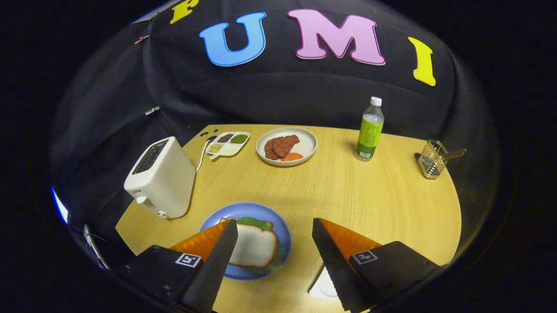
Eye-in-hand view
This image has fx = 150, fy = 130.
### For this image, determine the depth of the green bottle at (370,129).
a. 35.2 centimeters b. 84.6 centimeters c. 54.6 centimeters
a

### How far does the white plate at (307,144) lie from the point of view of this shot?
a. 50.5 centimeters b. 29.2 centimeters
a

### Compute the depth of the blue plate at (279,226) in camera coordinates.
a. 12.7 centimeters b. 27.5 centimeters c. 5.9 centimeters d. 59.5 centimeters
b

